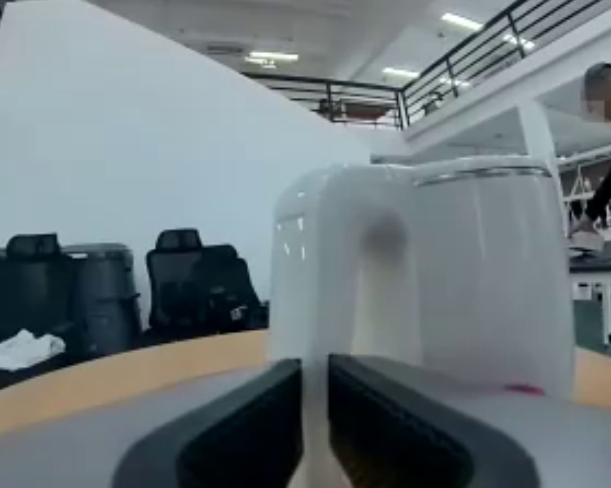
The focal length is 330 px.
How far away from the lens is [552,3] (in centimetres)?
346.6

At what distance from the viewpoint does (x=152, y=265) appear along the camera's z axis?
2.379 meters

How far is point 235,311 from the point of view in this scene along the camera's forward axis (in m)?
2.512

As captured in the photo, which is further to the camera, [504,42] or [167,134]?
[504,42]

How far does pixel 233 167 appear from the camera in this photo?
3.099 metres

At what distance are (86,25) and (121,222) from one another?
6.843 feet

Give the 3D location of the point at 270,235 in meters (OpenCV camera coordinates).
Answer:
(-0.340, -0.081, 3.197)

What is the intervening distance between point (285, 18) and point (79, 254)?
7122 millimetres

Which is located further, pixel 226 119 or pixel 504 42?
pixel 504 42

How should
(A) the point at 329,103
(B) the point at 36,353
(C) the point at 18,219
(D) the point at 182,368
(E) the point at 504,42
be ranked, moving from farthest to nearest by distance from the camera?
(A) the point at 329,103 > (E) the point at 504,42 > (C) the point at 18,219 > (B) the point at 36,353 > (D) the point at 182,368

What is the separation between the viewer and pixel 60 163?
2515 millimetres

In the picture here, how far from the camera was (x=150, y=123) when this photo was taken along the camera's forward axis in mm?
2813

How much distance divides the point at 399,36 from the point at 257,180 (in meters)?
5.368

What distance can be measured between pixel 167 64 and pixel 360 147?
2291mm

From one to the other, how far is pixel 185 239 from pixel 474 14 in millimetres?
7770

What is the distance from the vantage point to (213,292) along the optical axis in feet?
7.069

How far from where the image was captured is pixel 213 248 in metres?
2.767

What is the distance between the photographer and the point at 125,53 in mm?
2712

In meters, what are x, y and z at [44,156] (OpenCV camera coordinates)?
(-2.344, -0.717, 2.461)

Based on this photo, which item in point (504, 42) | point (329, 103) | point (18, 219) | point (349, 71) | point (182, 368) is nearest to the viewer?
point (182, 368)

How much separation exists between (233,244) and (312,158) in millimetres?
1234

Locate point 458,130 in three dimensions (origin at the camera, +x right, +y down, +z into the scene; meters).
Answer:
(2.429, -1.756, 4.718)

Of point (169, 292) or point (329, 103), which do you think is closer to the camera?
point (169, 292)
